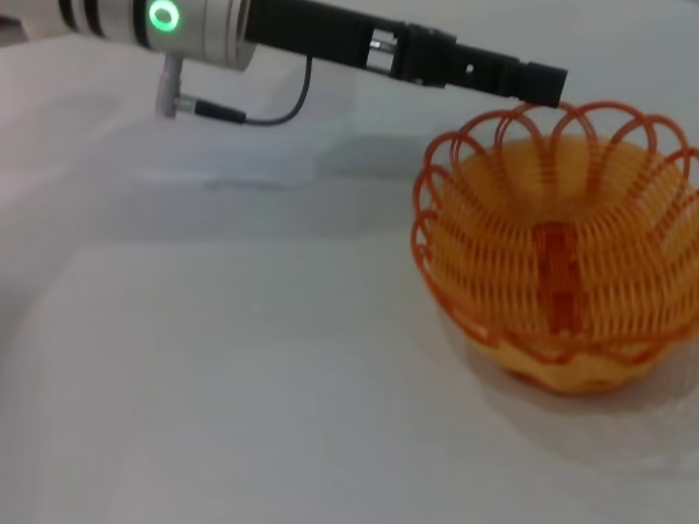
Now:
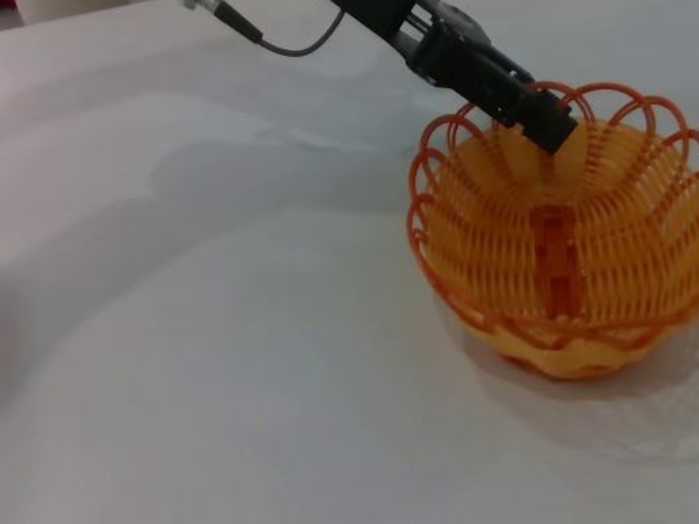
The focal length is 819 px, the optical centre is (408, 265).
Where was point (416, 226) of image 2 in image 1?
[419, 241]
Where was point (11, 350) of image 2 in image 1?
[20, 365]
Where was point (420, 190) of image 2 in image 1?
[423, 206]
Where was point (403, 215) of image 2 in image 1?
[407, 231]
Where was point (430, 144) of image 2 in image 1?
[434, 161]
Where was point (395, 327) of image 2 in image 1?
[400, 342]
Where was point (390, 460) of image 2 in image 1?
[396, 475]
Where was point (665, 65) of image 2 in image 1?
[666, 84]
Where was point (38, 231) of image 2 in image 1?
[46, 246]
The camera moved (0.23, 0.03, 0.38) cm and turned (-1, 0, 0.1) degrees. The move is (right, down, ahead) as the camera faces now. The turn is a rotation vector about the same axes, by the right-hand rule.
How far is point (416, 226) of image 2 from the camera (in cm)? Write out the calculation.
Match in image 1: (419, 241)
Lens distortion: small
Corrected for the turn = (419, 241) rotated by (1, 0, -0.1) degrees = (419, 227)
Shift in x = 419 − 416 = 3 px, too small to triangulate
Estimated depth ≈ 38.0 cm
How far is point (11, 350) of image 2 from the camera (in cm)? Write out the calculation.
Match in image 1: (20, 365)
Lens distortion: small
Corrected for the turn = (20, 365) rotated by (1, 0, -0.1) degrees = (21, 351)
Shift in x = 21 − 11 = 10 px
Pixels from centre = 21 − 408 = -387 px
Depth = (focal length × move right − pixels from centre × move ahead) ÷ shift = (819 × 0.23 − (-387) × 0.38) ÷ 10 = (188.37 − (-147.06)) ÷ 10 = 335.43 ÷ 10 = 33.5 cm
